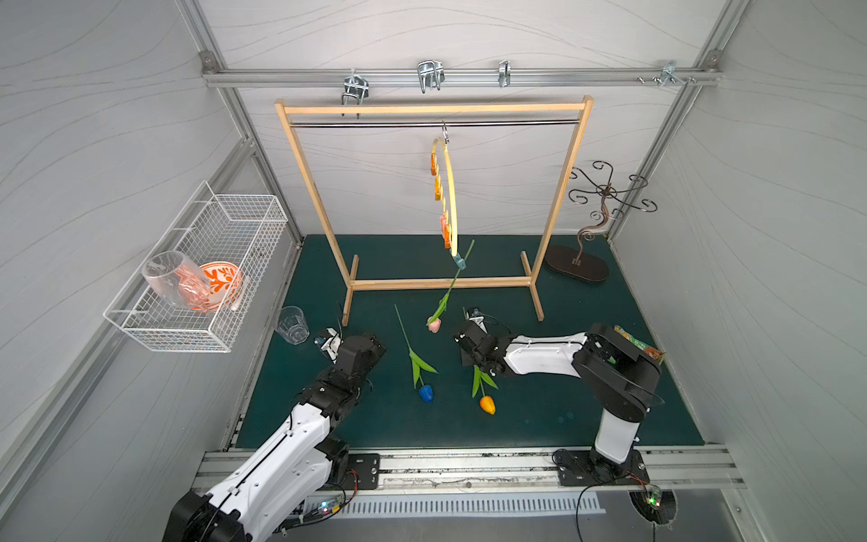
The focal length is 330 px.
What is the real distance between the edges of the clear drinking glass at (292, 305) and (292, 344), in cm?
11.2
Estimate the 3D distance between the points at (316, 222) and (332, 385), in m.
0.41
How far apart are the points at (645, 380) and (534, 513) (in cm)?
43.0
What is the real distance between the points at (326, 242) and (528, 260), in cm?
66.3
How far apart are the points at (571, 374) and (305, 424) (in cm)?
44.6
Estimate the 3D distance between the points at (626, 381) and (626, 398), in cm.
2.4
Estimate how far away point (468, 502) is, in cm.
71.6
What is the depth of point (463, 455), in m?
0.78
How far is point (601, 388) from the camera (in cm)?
48.9
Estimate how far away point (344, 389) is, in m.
0.63
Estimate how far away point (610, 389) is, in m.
0.48
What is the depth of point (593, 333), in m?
0.53
